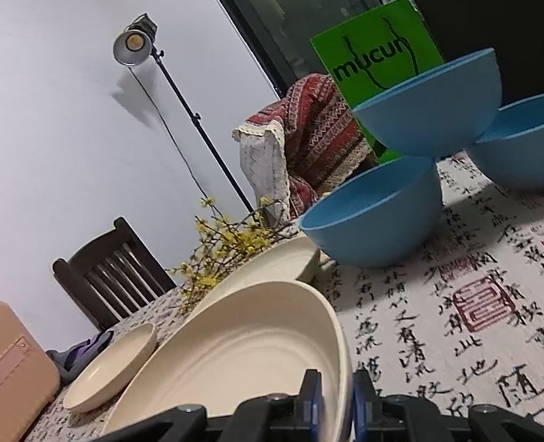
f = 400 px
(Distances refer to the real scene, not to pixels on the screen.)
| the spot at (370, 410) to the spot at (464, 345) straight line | 16.3cm |
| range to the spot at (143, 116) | 203.9cm |
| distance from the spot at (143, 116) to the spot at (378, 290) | 196.1cm |
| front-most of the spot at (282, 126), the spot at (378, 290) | the spot at (378, 290) |
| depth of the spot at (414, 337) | 26.1cm |
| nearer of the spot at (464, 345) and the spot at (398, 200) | the spot at (464, 345) |
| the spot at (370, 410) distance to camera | 9.2cm |
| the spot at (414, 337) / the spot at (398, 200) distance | 12.1cm |
